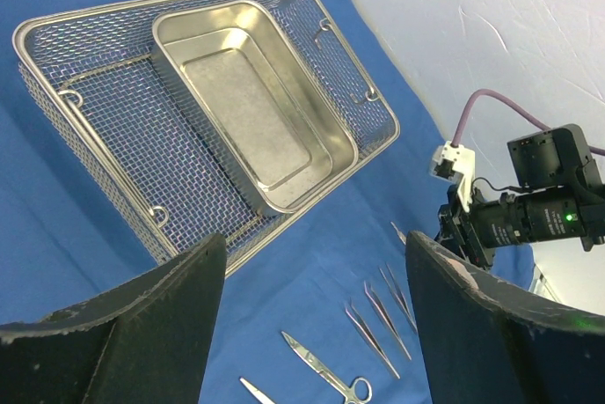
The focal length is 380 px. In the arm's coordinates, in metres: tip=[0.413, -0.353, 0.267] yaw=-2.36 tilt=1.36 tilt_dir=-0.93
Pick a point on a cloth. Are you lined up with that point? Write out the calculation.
Cloth: at (42, 247)
Going straight down, the gripper lands at: (165, 314)
Error right in the image ≈ -0.103 m
Error up in the image ≈ 0.043 m
Image right, in the arm's axes = (cos(yaw), sin(yaw)) = (cos(-2.36), sin(-2.36)) = (-0.710, -0.704)
Image up, in the arm's axes = (-sin(yaw), cos(yaw)) = (0.704, -0.710)
Move = error right × image right + error up × image up = -0.103 × (-0.710, -0.704) + 0.043 × (0.704, -0.710) = (0.103, 0.042) m
New position = tip + move = (0.413, -0.353) + (0.103, 0.042) = (0.516, -0.311) m
Length of the move = √(0.103² + 0.042²) = 0.111 m
Lined up (within 0.02 m)? 0.111 ≥ 0.02, so no
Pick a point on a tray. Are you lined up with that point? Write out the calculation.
Tray: at (226, 61)
Going straight down, the gripper lands at: (165, 314)
Error right in the image ≈ 0.021 m
Error up in the image ≈ 0.291 m
Image right, in the arm's axes = (cos(yaw), sin(yaw)) = (cos(-2.36), sin(-2.36)) = (-0.710, -0.704)
Image up, in the arm's axes = (-sin(yaw), cos(yaw)) = (0.704, -0.710)
Move = error right × image right + error up × image up = 0.021 × (-0.710, -0.704) + 0.291 × (0.704, -0.710) = (0.190, -0.221) m
New position = tip + move = (0.413, -0.353) + (0.190, -0.221) = (0.603, -0.574) m
Length of the move = √(0.190² + (-0.221)²) = 0.291 m
Lined up (within 0.02 m)? 0.291 ≥ 0.02, so no
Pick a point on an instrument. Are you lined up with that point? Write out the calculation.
Instrument: at (298, 350)
Going straight down, the gripper lands at: (165, 314)
Error right in the image ≈ 0.139 m
Error up in the image ≈ -0.028 m
Image right, in the arm's axes = (cos(yaw), sin(yaw)) = (cos(-2.36), sin(-2.36)) = (-0.710, -0.704)
Image up, in the arm's axes = (-sin(yaw), cos(yaw)) = (0.704, -0.710)
Move = error right × image right + error up × image up = 0.139 × (-0.710, -0.704) + (-0.028) × (0.704, -0.710) = (-0.118, -0.078) m
New position = tip + move = (0.413, -0.353) + (-0.118, -0.078) = (0.295, -0.431) m
Length of the move = √((-0.118)² + (-0.078)²) = 0.141 m
Lined up (within 0.02 m)? 0.141 ≥ 0.02, so no
